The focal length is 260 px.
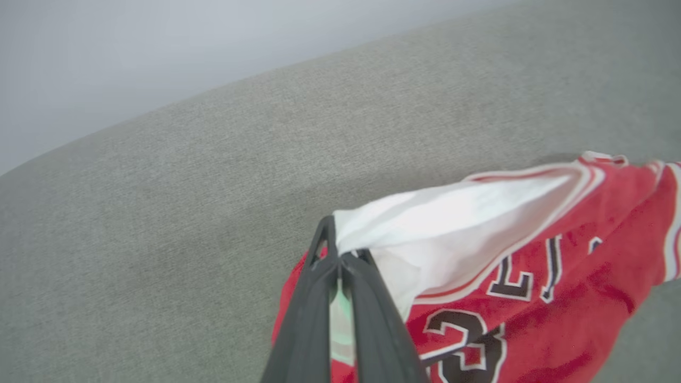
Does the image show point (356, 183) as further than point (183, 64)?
No

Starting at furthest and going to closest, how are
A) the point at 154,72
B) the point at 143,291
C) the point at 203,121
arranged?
the point at 154,72 → the point at 203,121 → the point at 143,291

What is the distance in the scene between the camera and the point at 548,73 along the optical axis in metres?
0.306

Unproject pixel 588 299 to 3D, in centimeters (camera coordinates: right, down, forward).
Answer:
(19.6, 9.0, 19.3)

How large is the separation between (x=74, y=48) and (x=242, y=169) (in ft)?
0.875

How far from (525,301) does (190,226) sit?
0.910 ft

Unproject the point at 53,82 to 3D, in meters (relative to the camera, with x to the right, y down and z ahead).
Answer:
(-0.364, -0.131, 0.309)

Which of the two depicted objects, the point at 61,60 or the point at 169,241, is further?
the point at 61,60

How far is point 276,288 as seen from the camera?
8.23 inches

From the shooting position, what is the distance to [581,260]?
195 mm

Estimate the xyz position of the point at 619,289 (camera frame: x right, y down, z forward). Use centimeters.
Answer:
(22.3, 8.3, 19.2)

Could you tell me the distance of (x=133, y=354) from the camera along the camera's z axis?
19.2 cm

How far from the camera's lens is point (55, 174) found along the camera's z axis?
0.258 m

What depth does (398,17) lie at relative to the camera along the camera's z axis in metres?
0.404

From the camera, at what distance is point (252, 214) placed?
0.232 metres

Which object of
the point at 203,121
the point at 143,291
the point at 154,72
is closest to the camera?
the point at 143,291

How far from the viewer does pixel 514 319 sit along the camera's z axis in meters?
0.185

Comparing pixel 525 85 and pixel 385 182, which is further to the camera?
pixel 525 85

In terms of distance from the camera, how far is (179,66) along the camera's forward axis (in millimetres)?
355

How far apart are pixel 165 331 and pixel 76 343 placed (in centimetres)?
7.7

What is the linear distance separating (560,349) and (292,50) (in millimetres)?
454

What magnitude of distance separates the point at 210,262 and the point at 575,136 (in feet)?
1.255

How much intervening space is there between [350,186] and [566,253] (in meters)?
0.177
